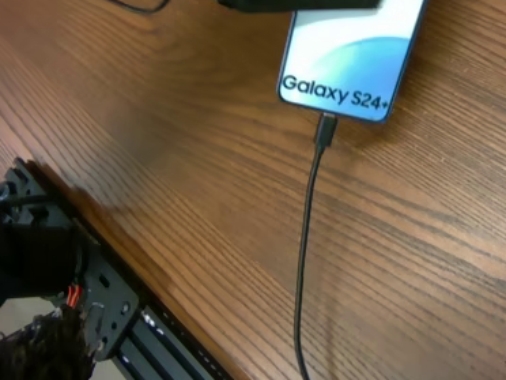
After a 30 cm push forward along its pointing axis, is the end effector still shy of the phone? no
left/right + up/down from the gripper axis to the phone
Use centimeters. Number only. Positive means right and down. +2.1, -2.9
